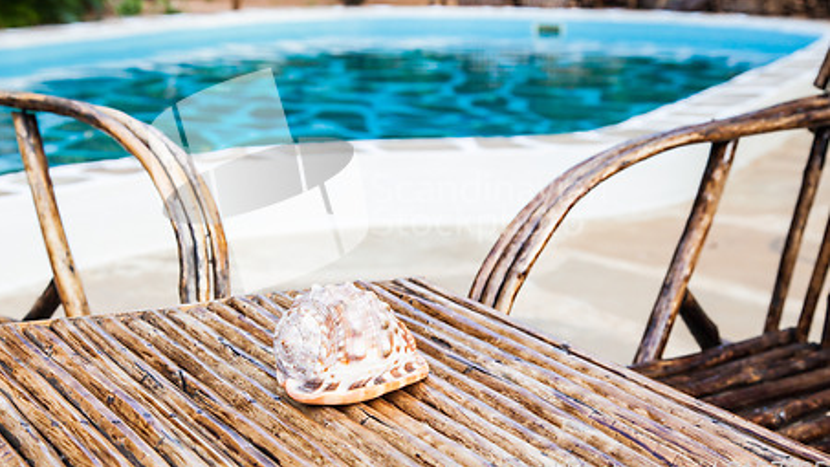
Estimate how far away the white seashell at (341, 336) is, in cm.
109.6
